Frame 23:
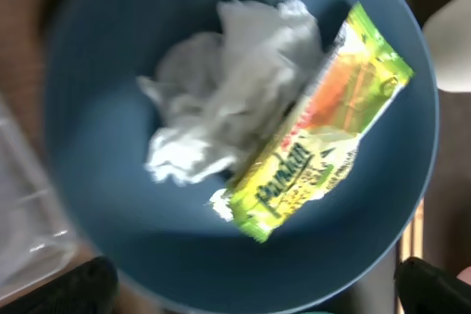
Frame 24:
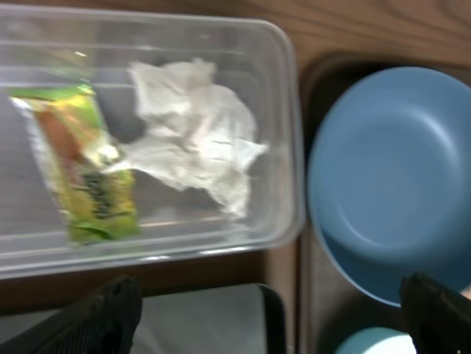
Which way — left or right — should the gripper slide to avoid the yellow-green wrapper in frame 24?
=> right
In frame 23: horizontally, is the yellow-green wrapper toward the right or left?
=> right
